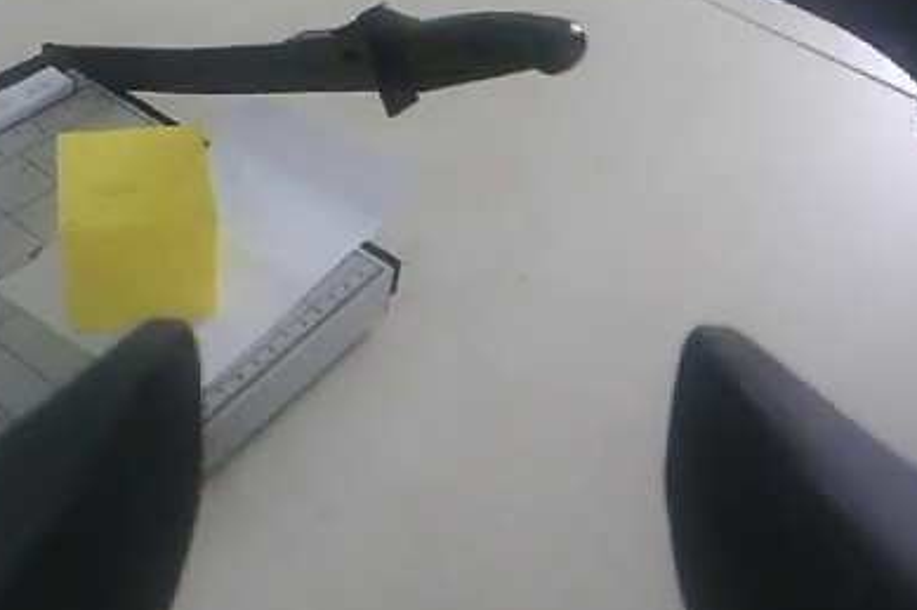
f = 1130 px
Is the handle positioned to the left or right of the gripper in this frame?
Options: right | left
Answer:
right
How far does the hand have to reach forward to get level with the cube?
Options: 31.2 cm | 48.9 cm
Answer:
31.2 cm
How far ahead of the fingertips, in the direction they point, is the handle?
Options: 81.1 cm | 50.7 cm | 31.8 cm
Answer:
31.8 cm
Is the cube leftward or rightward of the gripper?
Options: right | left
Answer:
left
